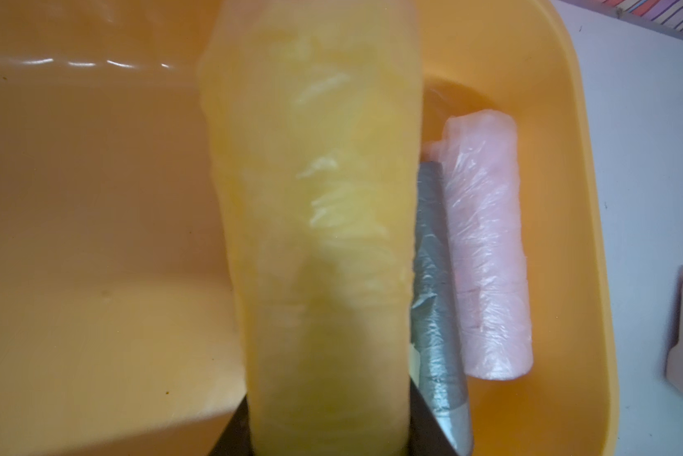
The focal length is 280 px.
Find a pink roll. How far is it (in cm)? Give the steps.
Pixel: (473, 152)
Edge pixels: (468, 115), (488, 379)
Span in pixels = √((488 − 468)² + (379 − 115)²) = 265 px
Actual span ≈ 13.9 cm
Depth = focal length × actual span / span in pixels = 280 × 13.9 / 265 = 14.7 cm
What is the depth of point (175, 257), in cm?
14.0
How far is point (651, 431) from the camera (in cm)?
27.2
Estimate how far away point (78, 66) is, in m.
0.126
